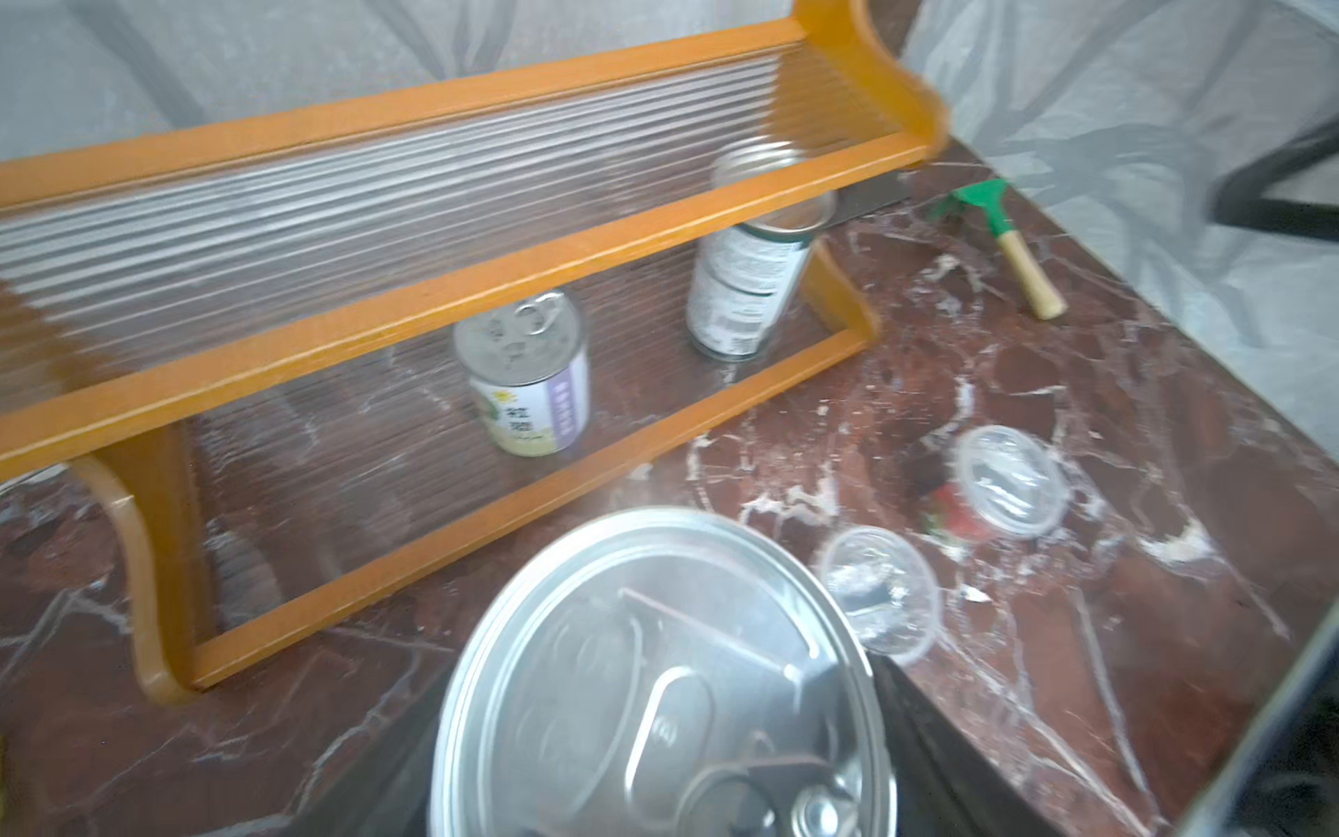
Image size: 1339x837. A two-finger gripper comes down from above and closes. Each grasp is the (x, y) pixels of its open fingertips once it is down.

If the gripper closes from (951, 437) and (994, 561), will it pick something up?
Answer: Yes

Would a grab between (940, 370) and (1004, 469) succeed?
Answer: No

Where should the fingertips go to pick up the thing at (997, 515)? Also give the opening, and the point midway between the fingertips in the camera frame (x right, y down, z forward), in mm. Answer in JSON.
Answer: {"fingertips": [[936, 437], [1021, 561]], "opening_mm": 89, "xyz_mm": [213, 52, 323]}

